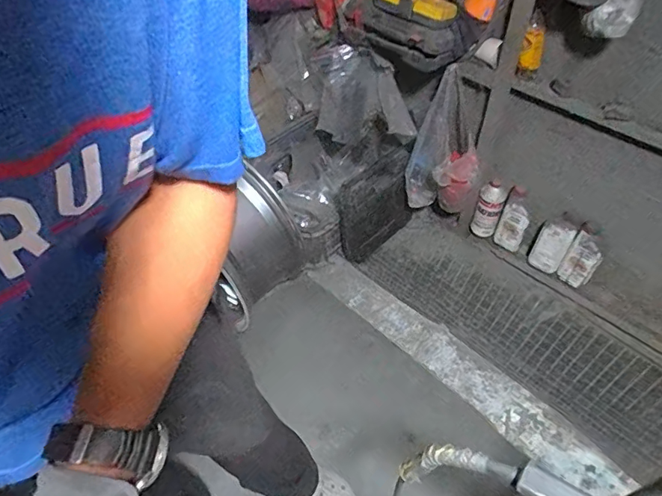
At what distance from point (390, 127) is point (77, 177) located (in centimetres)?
123.9

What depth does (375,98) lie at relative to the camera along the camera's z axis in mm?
1331

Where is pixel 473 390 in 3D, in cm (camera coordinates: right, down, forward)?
(38.1, 38.1, 122.8)

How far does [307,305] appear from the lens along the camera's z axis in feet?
4.54

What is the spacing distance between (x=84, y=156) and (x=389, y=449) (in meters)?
1.05

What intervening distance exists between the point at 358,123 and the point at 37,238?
1236 mm

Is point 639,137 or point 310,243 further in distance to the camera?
point 310,243

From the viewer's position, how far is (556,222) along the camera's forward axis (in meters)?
1.33

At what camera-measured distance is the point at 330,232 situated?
4.655 ft

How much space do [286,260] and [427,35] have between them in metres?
0.64

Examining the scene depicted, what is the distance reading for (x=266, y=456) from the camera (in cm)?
104.9

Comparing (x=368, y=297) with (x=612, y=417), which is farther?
(x=368, y=297)

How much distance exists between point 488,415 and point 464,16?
39.64 inches

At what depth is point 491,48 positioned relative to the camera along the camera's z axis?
3.801ft

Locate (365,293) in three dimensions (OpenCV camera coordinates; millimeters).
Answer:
(108, 139, 1439)

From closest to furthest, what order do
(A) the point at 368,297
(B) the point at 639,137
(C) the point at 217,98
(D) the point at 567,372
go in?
(C) the point at 217,98 → (B) the point at 639,137 → (D) the point at 567,372 → (A) the point at 368,297

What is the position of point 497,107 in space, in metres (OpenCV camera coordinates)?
(0.459, -0.385, 1.255)

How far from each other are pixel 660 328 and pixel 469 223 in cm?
62.3

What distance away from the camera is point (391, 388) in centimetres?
122.9

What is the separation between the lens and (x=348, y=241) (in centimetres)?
150.7

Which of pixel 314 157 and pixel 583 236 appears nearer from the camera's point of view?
pixel 583 236

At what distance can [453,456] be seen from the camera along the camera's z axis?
46.8cm

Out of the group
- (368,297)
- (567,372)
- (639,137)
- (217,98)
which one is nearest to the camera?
(217,98)
